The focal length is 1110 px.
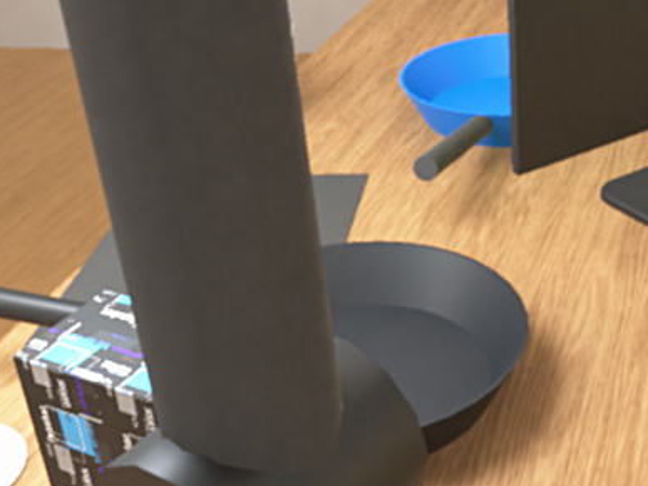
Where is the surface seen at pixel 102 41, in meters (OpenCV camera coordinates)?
(-0.062, -0.056, 0.315)

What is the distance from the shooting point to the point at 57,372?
0.53m

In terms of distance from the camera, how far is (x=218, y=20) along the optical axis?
0.31 m

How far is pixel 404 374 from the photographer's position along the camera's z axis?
30.28 inches

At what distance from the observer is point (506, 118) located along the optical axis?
1.05 metres

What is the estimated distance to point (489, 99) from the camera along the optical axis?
1.19 meters

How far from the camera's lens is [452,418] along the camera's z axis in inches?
26.20

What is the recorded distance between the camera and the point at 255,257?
0.35 metres

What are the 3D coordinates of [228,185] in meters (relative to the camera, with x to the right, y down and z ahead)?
(-0.028, -0.017, 0.332)

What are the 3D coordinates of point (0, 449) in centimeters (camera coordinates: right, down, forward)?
(-21.3, 13.6, 75.2)

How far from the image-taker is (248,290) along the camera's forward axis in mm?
350

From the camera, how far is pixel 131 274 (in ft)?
1.18
